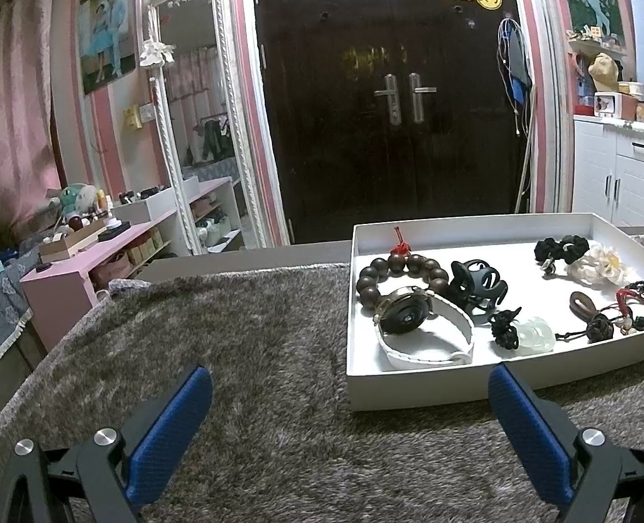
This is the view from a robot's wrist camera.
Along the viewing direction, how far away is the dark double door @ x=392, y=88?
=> about 1568 mm
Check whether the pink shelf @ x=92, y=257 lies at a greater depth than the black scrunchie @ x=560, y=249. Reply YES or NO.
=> YES
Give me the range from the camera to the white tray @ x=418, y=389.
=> about 178 mm
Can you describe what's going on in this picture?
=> A gripper is positioned near an open box of small accessories on a fuzzy surface, in a room with striped walls and furniture.
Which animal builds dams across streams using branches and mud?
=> The beaver
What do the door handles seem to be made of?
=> They seem to be made of silver-coloured metal.
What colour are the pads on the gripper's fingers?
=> Blue
